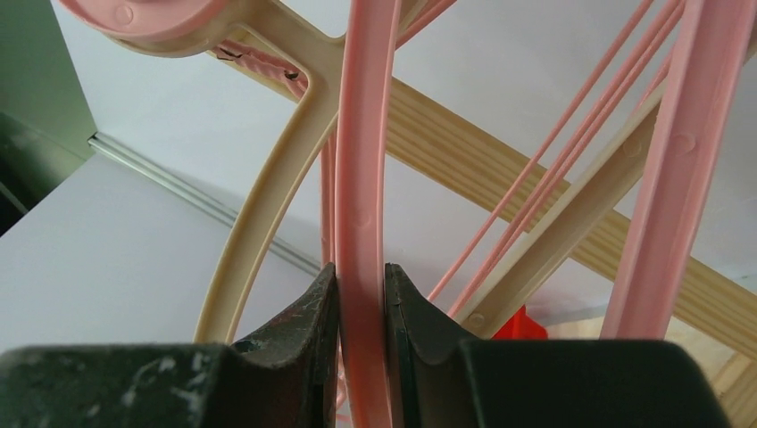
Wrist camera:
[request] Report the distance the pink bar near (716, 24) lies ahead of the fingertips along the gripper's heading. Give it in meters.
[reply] 0.05 metres
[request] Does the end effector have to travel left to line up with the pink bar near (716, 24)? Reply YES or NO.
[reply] NO
